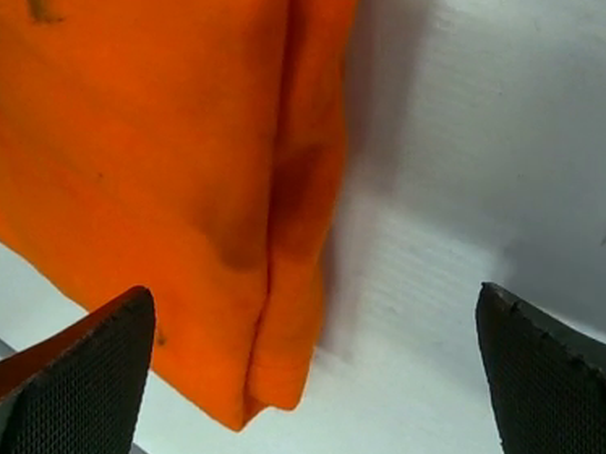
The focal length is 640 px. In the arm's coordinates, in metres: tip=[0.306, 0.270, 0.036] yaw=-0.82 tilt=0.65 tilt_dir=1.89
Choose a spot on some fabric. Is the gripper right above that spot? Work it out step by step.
Fabric: pixel (127, 106)
Where the gripper would land: (372, 229)
Error right in the image ≈ -0.058 m
Error up in the image ≈ 0.030 m
Image right, in the arm's axes = (cos(yaw), sin(yaw)) = (cos(-0.82), sin(-0.82)) = (0.682, -0.731)
Image up, in the arm's axes = (-sin(yaw), cos(yaw)) = (0.731, 0.682)
Move = error right × image right + error up × image up = -0.058 × (0.682, -0.731) + 0.030 × (0.731, 0.682) = (-0.018, 0.063) m
Goal = tip + move = (0.306, 0.270) + (-0.018, 0.063) = (0.288, 0.333) m
Length of the move = √((-0.018)² + 0.063²) = 0.066 m
Lined up (within 0.02 m)? 0.066 ≥ 0.02, so no
